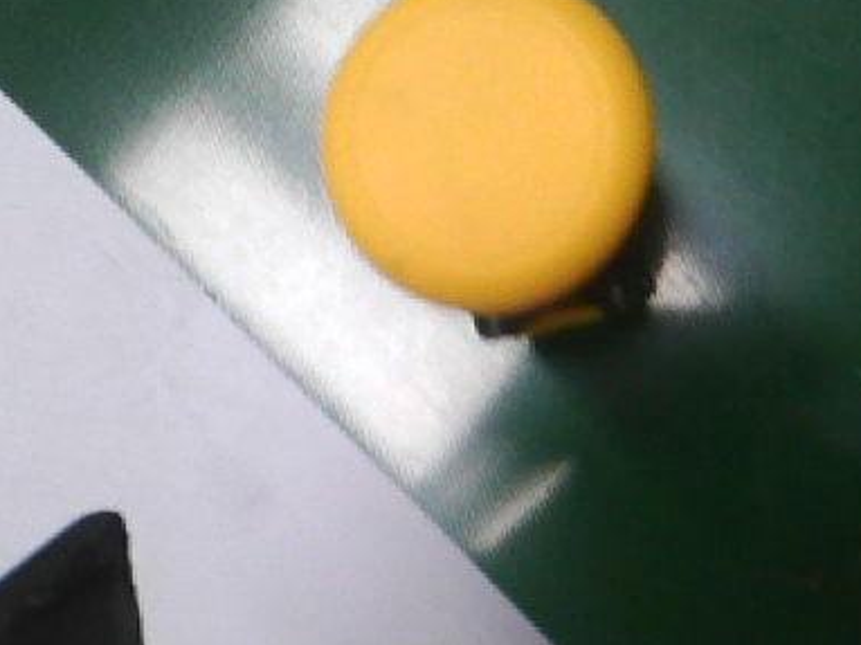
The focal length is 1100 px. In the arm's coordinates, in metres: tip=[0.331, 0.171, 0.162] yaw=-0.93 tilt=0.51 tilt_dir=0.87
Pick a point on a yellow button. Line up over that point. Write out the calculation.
Yellow button: pixel (486, 115)
Where the gripper would land: (564, 524)
Error right in the image ≈ 0.002 m
Error up in the image ≈ 0.042 m
Image right, in the arm's axes = (cos(yaw), sin(yaw)) = (cos(-0.93), sin(-0.93)) = (0.598, -0.802)
Image up, in the arm's axes = (-sin(yaw), cos(yaw)) = (0.802, 0.598)
Move = error right × image right + error up × image up = 0.002 × (0.598, -0.802) + 0.042 × (0.802, 0.598) = (0.035, 0.024) m
New position = tip + move = (0.331, 0.171) + (0.035, 0.024) = (0.366, 0.195) m
Length of the move = √(0.035² + 0.024²) = 0.042 m
Lined up already (within 0.02 m)? 0.042 ≥ 0.02, so no
